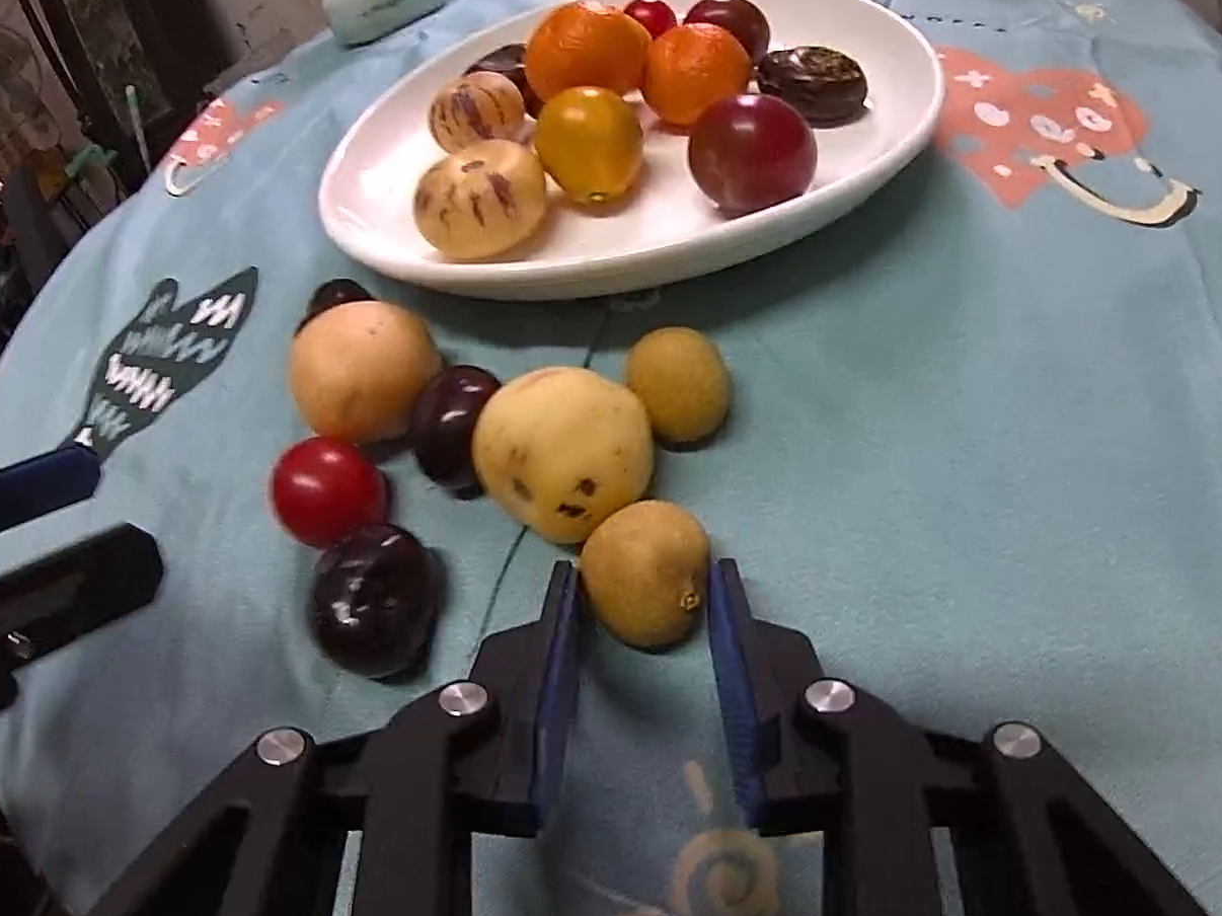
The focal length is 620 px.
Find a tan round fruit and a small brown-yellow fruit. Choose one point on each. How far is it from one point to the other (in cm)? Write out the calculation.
Tan round fruit: at (563, 453), depth: about 12.4 cm
Small brown-yellow fruit: at (642, 563), depth: about 11.4 cm
Gap in the image plane: about 2.6 cm
Depth gap = 12.4 - 11.4 = 1.0 cm
Distance = sqrt(gap in the image plane^2 + depth gap^2) = sqrt(2.6^2 + 1.0^2) = 2.8 cm
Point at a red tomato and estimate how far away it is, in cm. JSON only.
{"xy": [327, 489], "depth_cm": 14.0}
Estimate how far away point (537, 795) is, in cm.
6.7
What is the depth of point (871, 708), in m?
0.075
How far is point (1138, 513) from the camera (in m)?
0.116
